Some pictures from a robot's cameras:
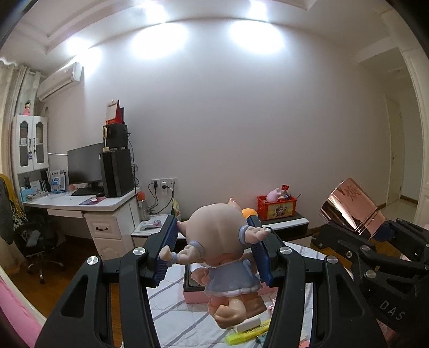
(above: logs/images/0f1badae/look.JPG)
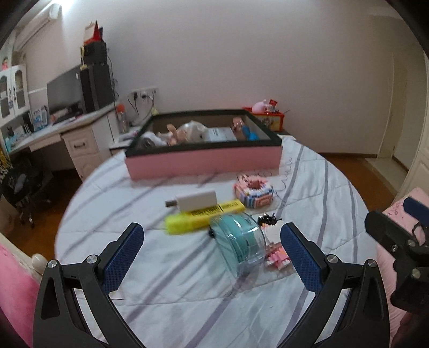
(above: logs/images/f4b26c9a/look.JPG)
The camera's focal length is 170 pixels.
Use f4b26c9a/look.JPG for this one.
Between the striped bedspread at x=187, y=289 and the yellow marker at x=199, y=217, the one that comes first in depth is the striped bedspread.
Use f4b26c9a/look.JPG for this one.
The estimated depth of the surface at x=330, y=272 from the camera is 5.2 cm.
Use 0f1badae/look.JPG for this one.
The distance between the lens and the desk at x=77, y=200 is 102.0 cm.
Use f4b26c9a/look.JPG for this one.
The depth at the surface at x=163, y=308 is 11.0 cm.
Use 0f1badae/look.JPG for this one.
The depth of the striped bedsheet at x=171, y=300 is 29.3 cm.
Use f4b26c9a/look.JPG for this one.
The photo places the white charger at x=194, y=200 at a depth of 19.7 cm.
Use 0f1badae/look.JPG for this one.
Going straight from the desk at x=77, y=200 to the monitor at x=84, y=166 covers 37.8 cm.
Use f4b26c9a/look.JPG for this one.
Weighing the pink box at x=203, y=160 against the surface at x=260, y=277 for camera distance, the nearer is the surface at x=260, y=277.
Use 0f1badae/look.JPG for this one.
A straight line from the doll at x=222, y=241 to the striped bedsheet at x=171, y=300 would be 34.1 cm long.
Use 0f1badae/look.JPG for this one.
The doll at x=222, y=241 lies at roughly 8.2 cm from the camera.
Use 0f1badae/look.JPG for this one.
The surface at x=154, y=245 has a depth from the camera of 8.2 cm.
